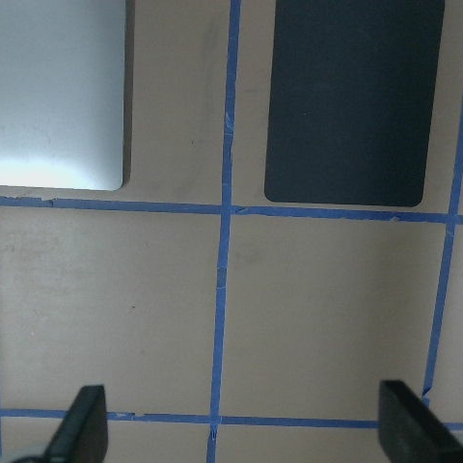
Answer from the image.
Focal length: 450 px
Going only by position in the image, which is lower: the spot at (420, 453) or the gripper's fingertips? the spot at (420, 453)
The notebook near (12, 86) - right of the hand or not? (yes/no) no
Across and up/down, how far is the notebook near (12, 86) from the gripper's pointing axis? left by 20.4 cm; up by 17.4 cm
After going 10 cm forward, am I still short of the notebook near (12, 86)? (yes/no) yes
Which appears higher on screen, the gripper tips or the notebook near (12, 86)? the notebook near (12, 86)
